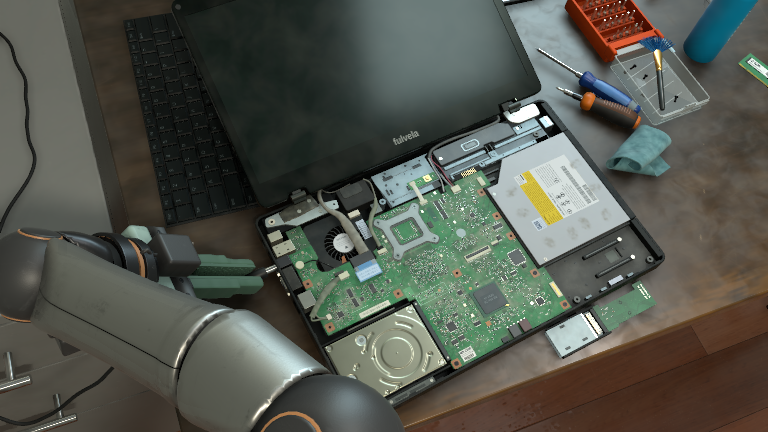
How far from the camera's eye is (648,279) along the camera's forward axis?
0.792m

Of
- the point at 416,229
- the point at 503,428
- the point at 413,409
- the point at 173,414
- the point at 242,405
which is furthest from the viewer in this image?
the point at 503,428

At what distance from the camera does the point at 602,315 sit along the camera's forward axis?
75.9 cm

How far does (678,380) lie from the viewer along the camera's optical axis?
5.030 feet

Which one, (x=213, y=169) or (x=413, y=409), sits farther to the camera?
(x=213, y=169)

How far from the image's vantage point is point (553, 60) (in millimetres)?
917

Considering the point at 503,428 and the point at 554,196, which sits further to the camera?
the point at 503,428

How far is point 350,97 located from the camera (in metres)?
0.798

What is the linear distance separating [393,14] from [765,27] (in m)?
0.545

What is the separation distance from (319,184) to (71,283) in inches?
13.41

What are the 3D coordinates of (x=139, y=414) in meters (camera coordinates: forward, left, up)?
(1.176, 0.399, -0.324)

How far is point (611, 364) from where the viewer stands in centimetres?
153.6

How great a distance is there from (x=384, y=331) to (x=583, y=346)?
0.679ft

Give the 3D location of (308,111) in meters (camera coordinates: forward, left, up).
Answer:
(0.783, 0.082, 0.114)

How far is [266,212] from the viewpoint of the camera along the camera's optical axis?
78.6 centimetres

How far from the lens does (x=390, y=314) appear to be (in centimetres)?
73.1

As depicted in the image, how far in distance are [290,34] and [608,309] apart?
45.3 cm

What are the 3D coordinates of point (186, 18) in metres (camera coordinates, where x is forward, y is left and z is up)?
(0.762, 0.209, 0.209)

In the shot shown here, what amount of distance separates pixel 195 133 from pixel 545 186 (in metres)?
0.402

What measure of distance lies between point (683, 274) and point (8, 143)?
2.560 feet

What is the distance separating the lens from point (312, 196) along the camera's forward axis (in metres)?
0.779

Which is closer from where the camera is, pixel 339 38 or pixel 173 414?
pixel 339 38

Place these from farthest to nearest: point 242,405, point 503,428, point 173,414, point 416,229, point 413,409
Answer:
point 503,428
point 173,414
point 416,229
point 413,409
point 242,405
